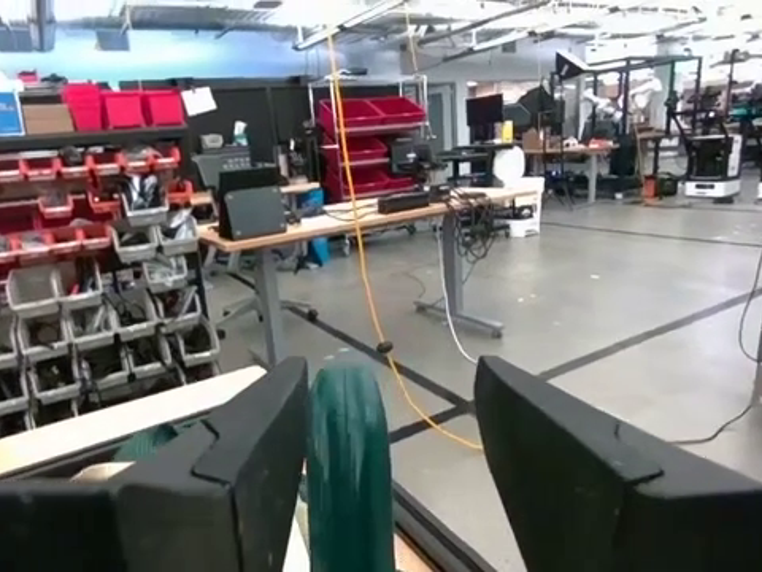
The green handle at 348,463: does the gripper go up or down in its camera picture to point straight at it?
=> down
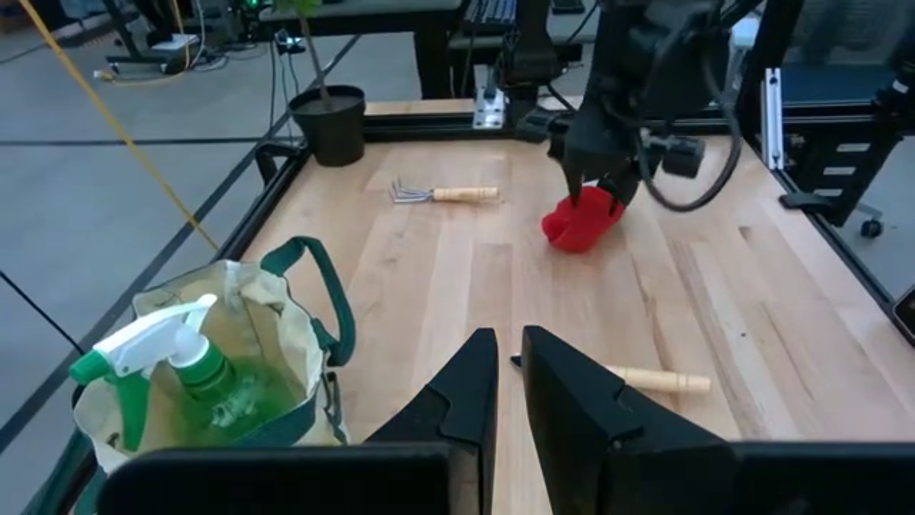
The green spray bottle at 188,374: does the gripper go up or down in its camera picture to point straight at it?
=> down
